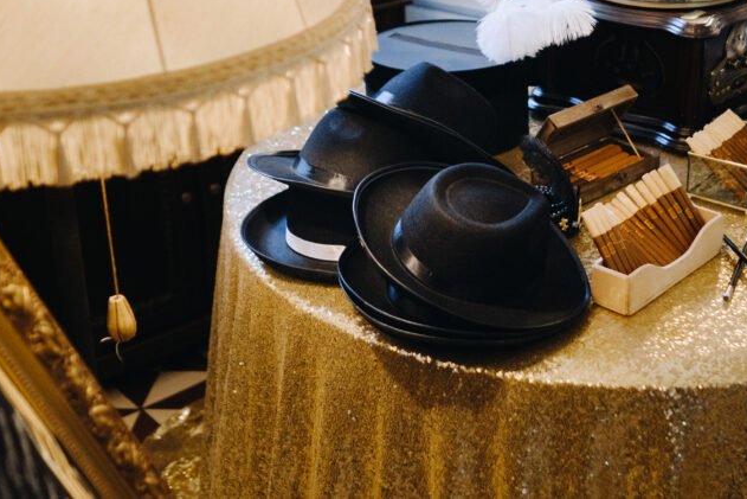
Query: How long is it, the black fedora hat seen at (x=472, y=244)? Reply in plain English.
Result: Along its longest axis, the black fedora hat seen at (x=472, y=244) measures 31.6 centimetres.
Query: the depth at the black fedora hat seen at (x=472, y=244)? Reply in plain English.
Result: The camera is separated from the black fedora hat seen at (x=472, y=244) by 212.1 centimetres.
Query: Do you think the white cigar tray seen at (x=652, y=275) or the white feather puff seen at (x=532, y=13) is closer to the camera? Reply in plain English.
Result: Of the two, the white cigar tray seen at (x=652, y=275) and the white feather puff seen at (x=532, y=13), the one nearest the camera is the white cigar tray.
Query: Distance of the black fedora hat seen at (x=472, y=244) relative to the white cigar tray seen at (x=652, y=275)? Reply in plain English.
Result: The distance separating the white cigar tray seen at (x=652, y=275) and the black fedora hat seen at (x=472, y=244) is roughly 26.4 centimetres.
